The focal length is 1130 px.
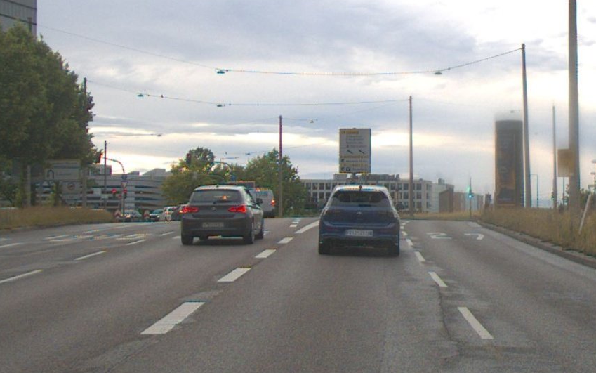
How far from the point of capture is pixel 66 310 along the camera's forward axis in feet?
42.5

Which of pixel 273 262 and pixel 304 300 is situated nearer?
pixel 304 300

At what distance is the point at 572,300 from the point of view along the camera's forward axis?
1397cm

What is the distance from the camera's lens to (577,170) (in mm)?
37497

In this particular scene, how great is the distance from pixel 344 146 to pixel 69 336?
214 feet

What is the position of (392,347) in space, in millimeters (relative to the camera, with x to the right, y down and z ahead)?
(844, 1360, 10045)

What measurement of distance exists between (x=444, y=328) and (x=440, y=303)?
2.55 metres

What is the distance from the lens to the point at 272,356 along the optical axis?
9.37 metres

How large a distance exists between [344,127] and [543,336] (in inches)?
2575

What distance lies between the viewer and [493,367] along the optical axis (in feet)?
28.8

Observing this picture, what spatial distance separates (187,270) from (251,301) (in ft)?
17.5

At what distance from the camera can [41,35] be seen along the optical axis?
204ft

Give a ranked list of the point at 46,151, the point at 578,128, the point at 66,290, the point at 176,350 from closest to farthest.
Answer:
the point at 176,350
the point at 66,290
the point at 578,128
the point at 46,151

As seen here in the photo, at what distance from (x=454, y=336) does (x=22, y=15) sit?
54.0m

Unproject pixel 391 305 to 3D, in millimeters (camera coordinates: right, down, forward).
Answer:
(1089, 1327, 13204)

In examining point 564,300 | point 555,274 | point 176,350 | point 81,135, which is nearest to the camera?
point 176,350

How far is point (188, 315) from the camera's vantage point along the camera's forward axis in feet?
40.3

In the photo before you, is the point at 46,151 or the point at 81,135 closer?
the point at 46,151

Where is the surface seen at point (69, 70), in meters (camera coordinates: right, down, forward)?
(-14.73, -7.20, 75.71)

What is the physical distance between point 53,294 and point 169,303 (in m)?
2.21

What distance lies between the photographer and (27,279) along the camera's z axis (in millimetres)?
17605

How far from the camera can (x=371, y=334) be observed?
35.9 ft

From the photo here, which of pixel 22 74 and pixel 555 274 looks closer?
pixel 555 274
